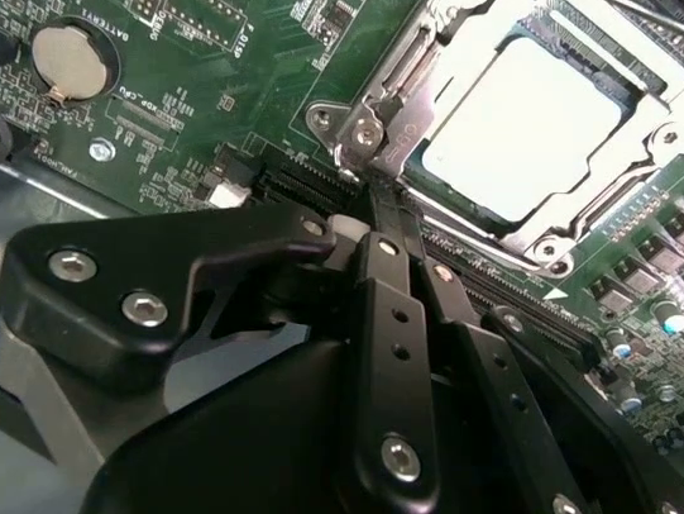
At what distance from the camera does the frame screw seen at (x=366, y=133) appear?
1. 0.097 meters
2. 0.140 meters
3. 0.202 meters
4. 0.291 meters
Answer: 2.
Estimate the camera's range to the spot at (x=541, y=17).
1. 0.120 meters
2. 0.241 meters
Answer: 1.
Tell me if the cpu cover seen at (x=654, y=148) is nearer to the camera than 0.24 meters.
1. No
2. Yes
Answer: 2.
Of the spot at (x=656, y=153) and the spot at (x=410, y=382), which one is farther from the camera?
1. the spot at (x=656, y=153)
2. the spot at (x=410, y=382)
Answer: 1.
How far is the spot at (x=411, y=434) from where the picture was taken?
1. 0.042 meters
2. 0.026 meters
3. 0.068 meters
Answer: 3.
Report the depth value at the spot at (x=586, y=204).
1. 0.090 meters
2. 0.149 meters
Answer: 2.
How far does the spot at (x=259, y=124) lie from the point of view of this shot?
1. 0.146 meters
2. 0.405 meters
3. 0.244 meters
4. 0.088 meters
Answer: 1.
